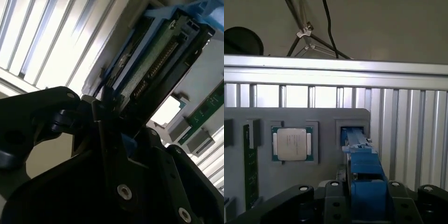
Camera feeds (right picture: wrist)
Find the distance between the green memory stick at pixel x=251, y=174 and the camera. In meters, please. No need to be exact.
0.25
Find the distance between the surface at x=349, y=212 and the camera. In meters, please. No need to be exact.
0.08
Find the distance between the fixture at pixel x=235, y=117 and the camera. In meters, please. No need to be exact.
0.25
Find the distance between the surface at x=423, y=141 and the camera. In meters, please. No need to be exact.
0.28
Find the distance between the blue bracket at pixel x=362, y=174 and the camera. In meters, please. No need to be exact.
0.12
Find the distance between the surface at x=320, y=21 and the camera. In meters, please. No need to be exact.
1.06
